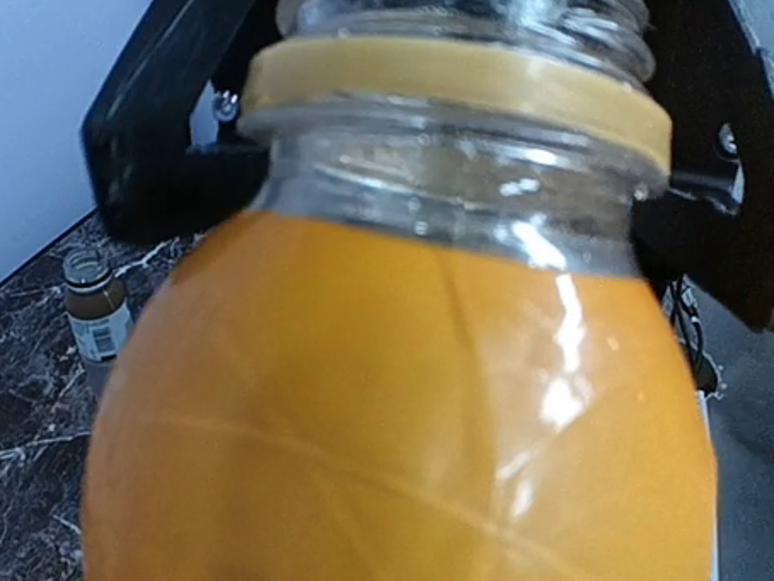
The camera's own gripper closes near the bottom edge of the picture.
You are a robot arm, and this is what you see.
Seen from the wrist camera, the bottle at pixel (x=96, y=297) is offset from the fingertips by 17.6 cm to the left.
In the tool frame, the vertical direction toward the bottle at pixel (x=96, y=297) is down.
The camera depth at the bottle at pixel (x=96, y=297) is 43.7 cm.
